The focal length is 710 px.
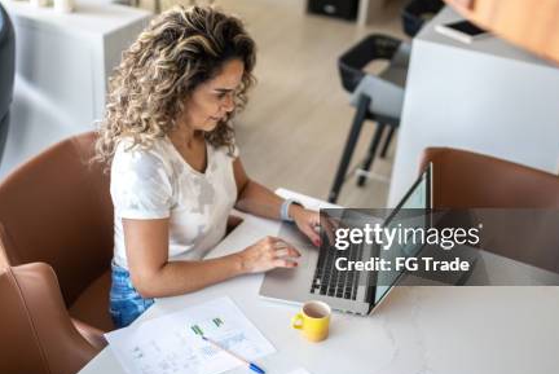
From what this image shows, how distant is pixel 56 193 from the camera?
1924 mm

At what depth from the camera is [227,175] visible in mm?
2021

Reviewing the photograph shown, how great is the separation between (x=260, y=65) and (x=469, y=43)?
2469 mm

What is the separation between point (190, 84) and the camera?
176cm

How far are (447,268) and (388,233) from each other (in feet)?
0.74

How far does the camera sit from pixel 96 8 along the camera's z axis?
3034 mm

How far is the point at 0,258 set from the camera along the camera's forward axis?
5.69ft

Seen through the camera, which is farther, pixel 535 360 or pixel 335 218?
pixel 335 218

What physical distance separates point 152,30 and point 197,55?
6.0 inches

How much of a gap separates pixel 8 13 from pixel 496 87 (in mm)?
1999

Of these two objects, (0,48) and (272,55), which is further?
(272,55)

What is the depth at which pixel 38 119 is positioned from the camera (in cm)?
308

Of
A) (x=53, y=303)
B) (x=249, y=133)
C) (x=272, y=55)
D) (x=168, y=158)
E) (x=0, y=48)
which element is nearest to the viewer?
(x=53, y=303)

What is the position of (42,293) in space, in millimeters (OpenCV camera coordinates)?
(-508, 227, 1499)

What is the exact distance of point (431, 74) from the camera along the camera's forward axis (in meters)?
2.92

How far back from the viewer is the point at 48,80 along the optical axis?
9.70ft

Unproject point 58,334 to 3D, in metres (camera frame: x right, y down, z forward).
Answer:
(-0.48, 0.32, 1.54)

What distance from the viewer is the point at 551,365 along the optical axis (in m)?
1.59

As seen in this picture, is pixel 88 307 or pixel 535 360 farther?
pixel 88 307

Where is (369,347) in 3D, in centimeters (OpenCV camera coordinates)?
(20, 35, 158)

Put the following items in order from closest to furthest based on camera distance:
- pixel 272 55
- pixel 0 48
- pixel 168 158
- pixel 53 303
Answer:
pixel 53 303 → pixel 168 158 → pixel 0 48 → pixel 272 55

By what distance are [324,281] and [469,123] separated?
143cm

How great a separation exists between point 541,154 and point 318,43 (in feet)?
10.1
